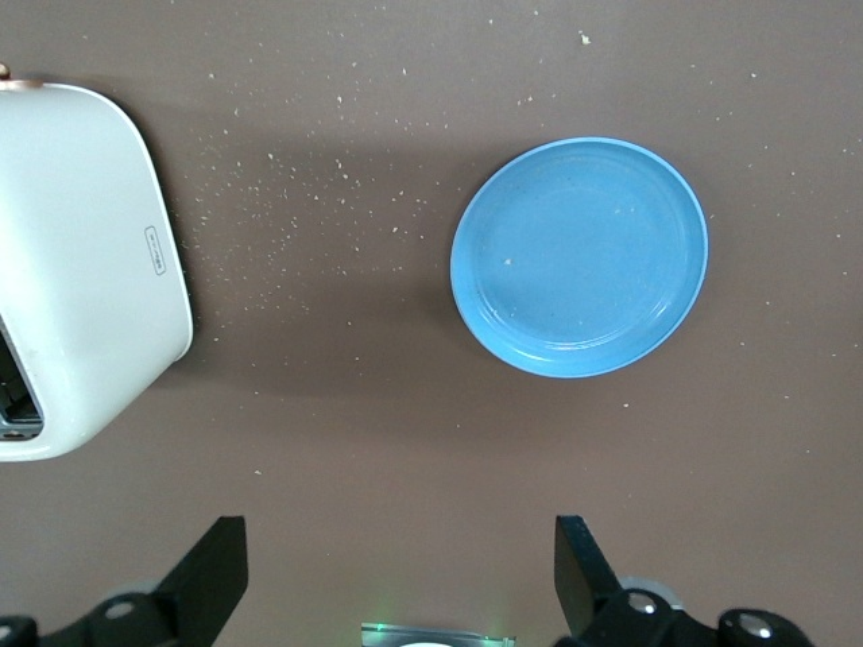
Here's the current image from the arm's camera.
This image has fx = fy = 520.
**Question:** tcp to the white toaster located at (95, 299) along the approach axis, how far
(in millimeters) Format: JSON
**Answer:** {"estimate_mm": 174}

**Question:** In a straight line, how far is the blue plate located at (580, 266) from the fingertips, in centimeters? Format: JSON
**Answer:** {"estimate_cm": 31.3}

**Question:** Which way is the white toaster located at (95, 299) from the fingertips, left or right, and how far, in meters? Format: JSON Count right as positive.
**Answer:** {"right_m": -0.209}

